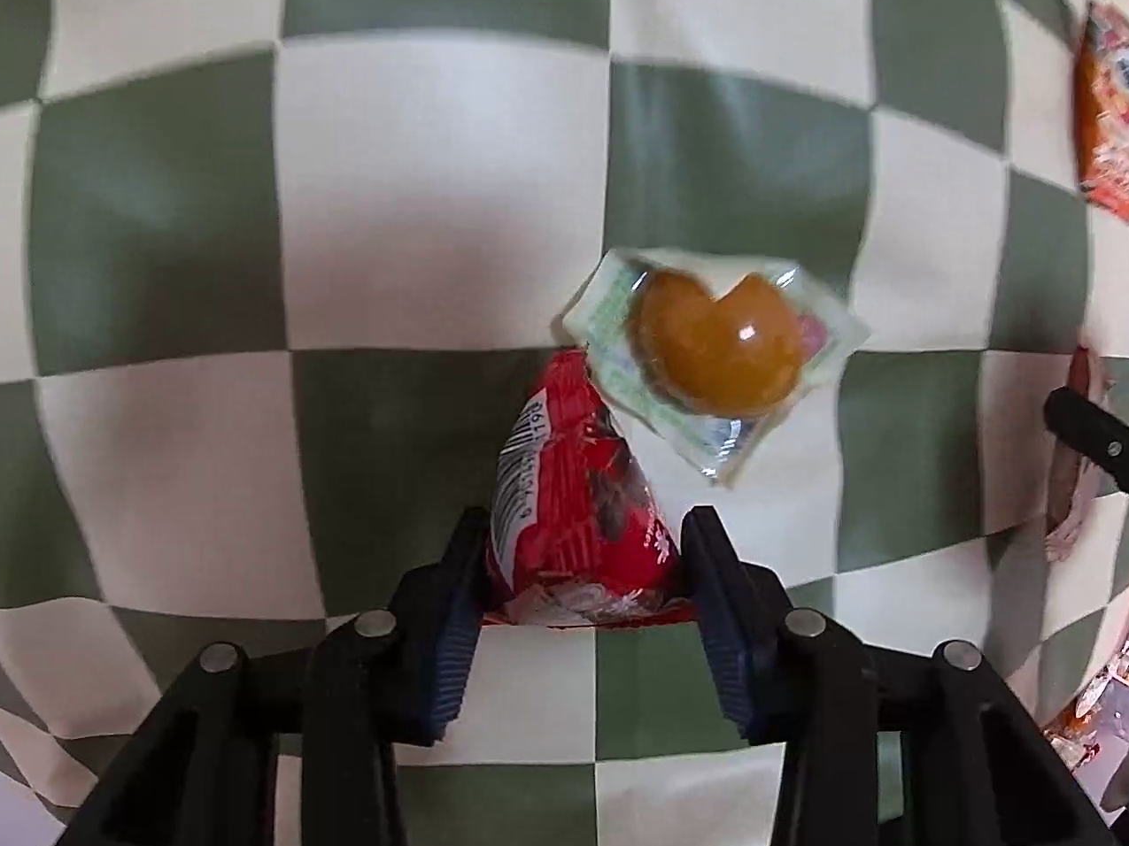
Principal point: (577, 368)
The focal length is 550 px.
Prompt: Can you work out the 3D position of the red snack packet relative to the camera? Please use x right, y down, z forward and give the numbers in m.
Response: (-0.002, 0.020, 0.091)

